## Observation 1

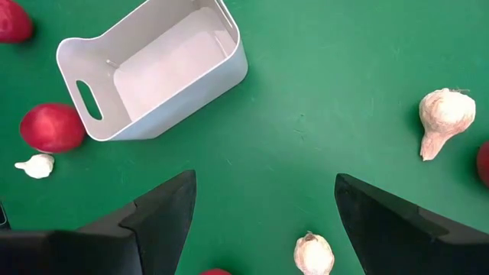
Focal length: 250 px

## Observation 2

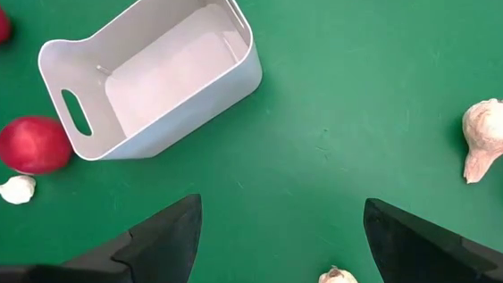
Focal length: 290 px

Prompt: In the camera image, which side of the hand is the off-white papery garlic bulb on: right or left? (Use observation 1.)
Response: Left

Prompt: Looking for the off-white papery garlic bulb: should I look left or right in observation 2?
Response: Left

